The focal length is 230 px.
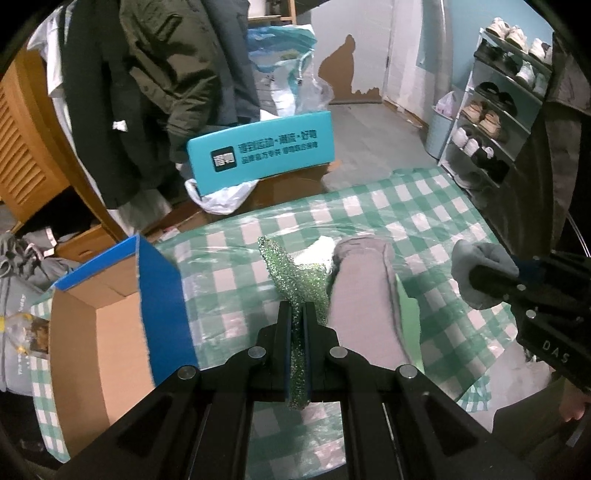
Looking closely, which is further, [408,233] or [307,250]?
[408,233]

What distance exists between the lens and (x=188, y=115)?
363mm

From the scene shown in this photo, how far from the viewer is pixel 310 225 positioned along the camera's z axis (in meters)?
0.37

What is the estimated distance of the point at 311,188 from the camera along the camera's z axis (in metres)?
0.64

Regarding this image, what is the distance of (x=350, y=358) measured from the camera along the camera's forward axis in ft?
0.24

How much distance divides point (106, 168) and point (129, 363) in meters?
0.44

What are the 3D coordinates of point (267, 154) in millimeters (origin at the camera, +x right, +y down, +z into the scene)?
(-61, -213, 480)

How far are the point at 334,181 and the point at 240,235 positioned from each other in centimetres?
72.1

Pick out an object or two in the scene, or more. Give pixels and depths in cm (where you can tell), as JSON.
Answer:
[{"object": "taupe garment", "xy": [364, 292], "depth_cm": 23.5}, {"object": "green glittery sponge cloth", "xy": [296, 281], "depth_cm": 14.5}, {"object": "open blue cardboard box", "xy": [111, 318], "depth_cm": 28.7}, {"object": "shoe rack", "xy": [495, 122]}, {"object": "teal box lid", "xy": [259, 155], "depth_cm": 47.4}]

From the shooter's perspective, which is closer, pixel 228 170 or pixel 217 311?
pixel 217 311

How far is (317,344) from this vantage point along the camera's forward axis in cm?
8.2

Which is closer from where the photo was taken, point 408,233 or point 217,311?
point 217,311

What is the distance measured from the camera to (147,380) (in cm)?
23.7

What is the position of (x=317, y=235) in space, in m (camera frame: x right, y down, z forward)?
(0.038, -0.022, 0.366)

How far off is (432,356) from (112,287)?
49.4 cm

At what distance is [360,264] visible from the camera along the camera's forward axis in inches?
10.38

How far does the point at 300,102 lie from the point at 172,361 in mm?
567

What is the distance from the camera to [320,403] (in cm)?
23.2
